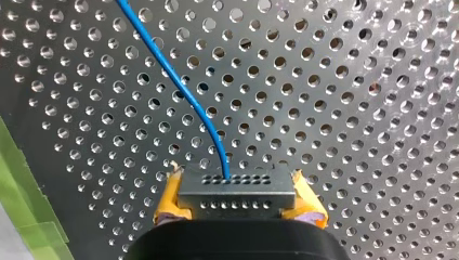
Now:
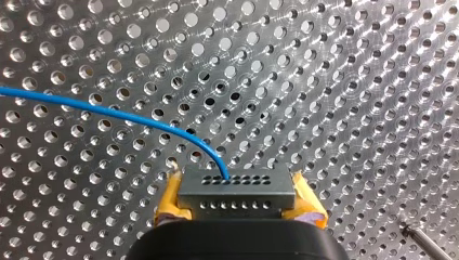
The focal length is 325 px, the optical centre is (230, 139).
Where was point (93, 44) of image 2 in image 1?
out of view
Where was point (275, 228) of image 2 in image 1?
on the gripper
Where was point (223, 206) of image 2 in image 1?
moved
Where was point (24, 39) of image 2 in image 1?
out of view
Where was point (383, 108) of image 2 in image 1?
out of view
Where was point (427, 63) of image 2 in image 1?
out of view
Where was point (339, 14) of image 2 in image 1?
out of view
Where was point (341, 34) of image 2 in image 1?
out of view
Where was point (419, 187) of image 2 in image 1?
out of view
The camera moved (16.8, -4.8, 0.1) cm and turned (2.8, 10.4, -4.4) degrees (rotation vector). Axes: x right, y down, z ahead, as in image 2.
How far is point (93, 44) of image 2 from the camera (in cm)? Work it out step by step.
Same point in image 1: out of view, so can't triangulate
Depth ≈ 22.4 cm
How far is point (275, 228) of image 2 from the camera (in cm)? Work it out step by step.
Same point in image 1: it moves with the camera, so can't triangulate
Depth ≈ 8.4 cm
